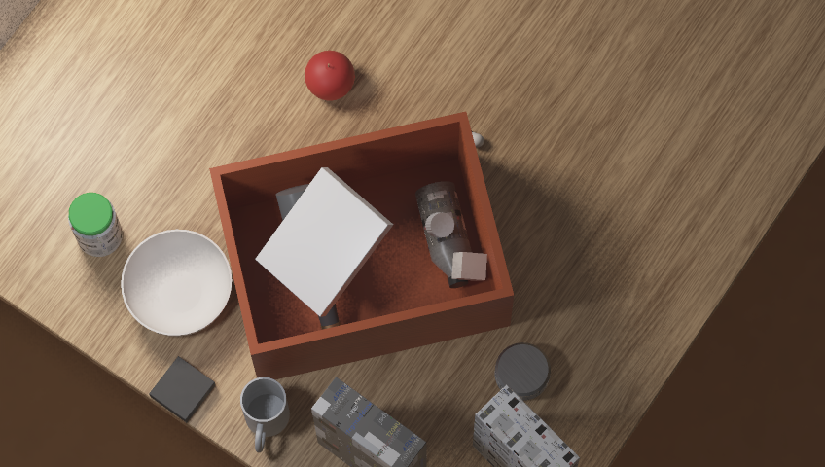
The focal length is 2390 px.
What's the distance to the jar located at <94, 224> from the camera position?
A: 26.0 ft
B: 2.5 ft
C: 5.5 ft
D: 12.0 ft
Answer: D
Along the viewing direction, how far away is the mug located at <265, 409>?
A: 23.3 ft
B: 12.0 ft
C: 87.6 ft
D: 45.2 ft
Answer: B
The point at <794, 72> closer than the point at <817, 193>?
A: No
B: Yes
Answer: B
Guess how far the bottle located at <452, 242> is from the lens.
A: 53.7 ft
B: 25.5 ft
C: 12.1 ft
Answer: C
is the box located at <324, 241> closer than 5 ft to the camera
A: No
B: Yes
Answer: A
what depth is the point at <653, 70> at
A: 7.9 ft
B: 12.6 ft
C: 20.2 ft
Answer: B
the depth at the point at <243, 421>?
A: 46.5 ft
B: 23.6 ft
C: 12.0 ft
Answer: C
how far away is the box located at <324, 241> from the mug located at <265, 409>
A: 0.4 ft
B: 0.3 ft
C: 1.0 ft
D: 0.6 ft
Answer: C
